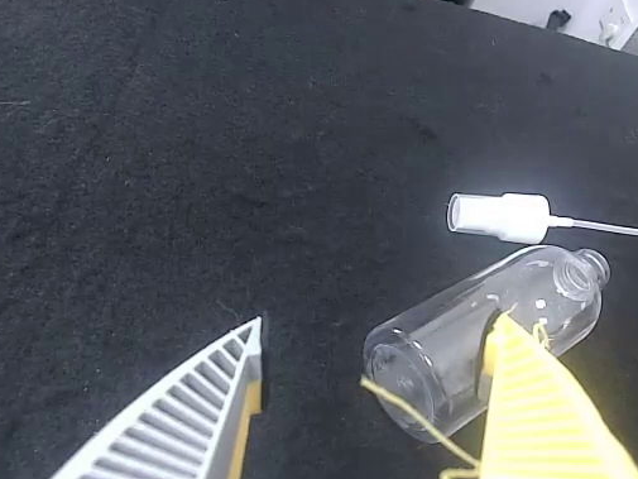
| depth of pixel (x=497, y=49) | 0.368 metres |
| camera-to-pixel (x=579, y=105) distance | 0.351 metres |
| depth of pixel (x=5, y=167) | 0.231 metres |
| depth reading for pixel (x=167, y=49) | 0.296 metres |
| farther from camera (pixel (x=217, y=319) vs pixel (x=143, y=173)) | Pixel (x=143, y=173) |
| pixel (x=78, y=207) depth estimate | 0.227 metres |
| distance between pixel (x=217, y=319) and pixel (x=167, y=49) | 0.157 metres |
